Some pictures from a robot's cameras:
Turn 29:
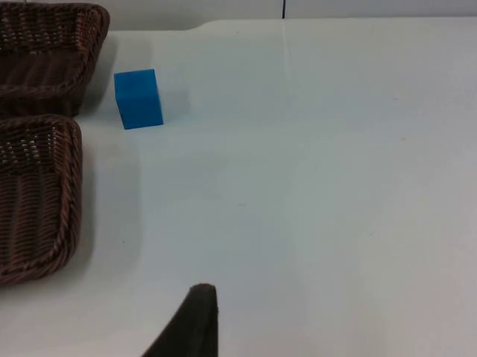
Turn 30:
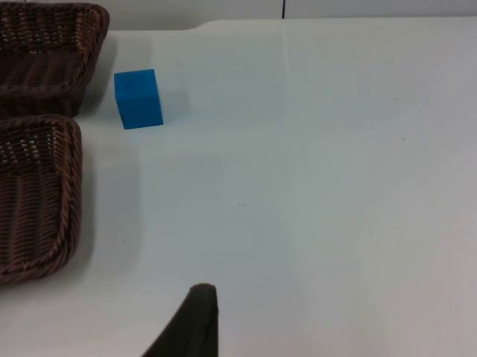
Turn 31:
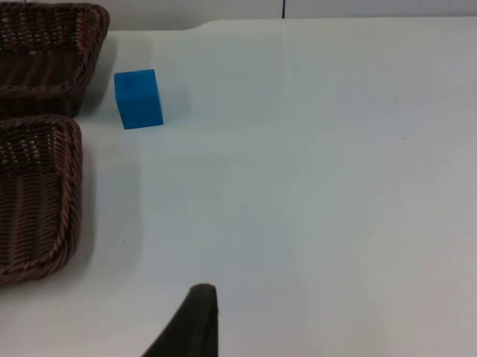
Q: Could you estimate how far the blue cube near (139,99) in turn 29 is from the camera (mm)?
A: 530 millimetres
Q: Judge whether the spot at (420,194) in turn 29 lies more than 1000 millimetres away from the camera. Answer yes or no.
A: No
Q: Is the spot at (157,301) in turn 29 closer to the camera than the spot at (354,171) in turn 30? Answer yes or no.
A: Yes
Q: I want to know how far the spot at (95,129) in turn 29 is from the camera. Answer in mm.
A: 563 millimetres
